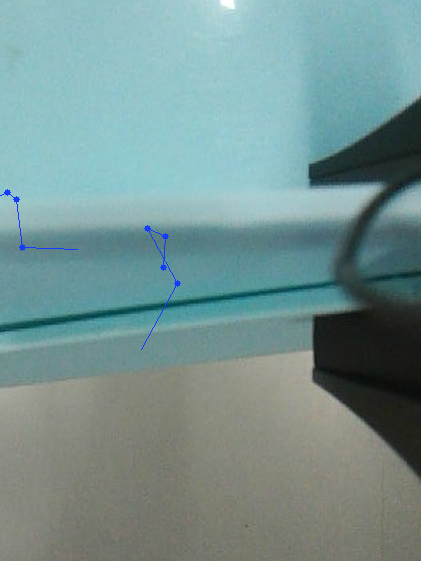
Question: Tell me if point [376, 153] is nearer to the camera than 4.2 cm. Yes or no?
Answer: no

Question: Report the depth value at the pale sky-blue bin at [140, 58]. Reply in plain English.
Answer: The depth is 14.7 cm.

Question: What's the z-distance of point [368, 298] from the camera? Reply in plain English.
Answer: Depth: 9.1 cm.

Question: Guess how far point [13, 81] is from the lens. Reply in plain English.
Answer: Close to 14.6 cm.

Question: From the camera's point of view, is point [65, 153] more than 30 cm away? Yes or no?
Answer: no

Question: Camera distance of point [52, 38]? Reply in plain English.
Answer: About 14.9 cm.

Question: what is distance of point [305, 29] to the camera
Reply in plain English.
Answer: I'd say 15.0 cm.

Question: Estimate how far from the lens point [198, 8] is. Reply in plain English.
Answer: 15.1 cm.

